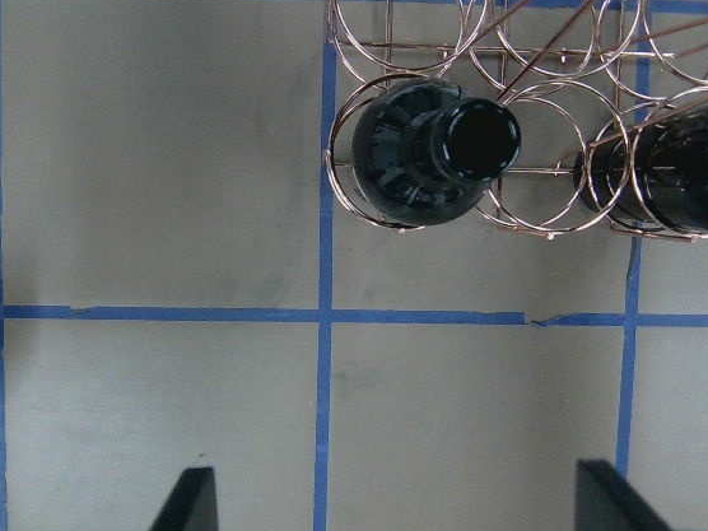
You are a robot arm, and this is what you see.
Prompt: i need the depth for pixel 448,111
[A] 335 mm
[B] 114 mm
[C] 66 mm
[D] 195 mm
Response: [D]

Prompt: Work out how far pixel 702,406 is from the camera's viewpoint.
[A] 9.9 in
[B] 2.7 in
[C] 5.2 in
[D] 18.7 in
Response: [D]

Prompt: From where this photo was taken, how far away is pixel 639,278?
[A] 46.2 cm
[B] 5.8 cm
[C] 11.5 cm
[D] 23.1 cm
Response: [A]

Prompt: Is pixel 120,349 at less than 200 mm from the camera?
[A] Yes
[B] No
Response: [B]

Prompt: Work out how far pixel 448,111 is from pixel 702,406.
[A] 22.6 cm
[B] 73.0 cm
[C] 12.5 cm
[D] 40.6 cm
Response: [D]

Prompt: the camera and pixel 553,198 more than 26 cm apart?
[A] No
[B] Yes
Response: [B]

